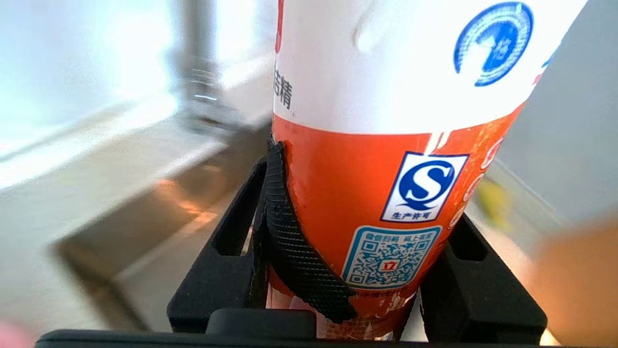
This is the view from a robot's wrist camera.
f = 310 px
Query: what depth is the spot at pixel (151, 94) at
Roughly is fine.
Result: ~436 millimetres.
Query: How far does the spot at pixel (121, 289) sit from the spot at pixel (268, 77)? Roughly is fine.
Result: ~451 millimetres.
Query: Tell which is farther away: the spot at pixel (268, 77) or the spot at pixel (75, 142).
Result: The spot at pixel (268, 77).
